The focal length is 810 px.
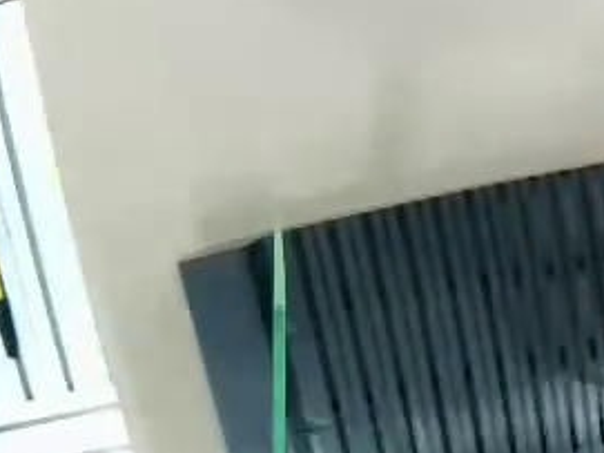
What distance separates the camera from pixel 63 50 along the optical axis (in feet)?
1.168

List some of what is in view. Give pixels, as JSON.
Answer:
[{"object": "BCB", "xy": [279, 369]}]

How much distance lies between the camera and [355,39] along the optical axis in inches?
14.45

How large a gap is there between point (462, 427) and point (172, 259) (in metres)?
0.157

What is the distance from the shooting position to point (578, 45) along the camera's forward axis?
0.375m

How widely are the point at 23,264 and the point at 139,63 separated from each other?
19.5 cm

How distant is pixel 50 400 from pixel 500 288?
1.008ft

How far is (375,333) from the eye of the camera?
35.5 cm

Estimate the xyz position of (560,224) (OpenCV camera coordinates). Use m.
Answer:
(0.120, -0.004, 0.359)

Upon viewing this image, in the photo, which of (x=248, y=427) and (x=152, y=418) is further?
(x=152, y=418)

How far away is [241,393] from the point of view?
12.84 inches

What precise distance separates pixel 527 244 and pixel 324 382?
0.113 metres

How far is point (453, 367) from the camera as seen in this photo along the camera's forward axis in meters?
0.359

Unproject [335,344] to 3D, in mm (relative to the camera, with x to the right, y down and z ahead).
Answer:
(15, 52, 353)

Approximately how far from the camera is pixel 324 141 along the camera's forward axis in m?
0.369

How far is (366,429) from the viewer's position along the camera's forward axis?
357 mm

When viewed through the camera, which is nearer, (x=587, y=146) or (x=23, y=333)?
(x=587, y=146)

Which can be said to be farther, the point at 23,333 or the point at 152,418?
the point at 23,333
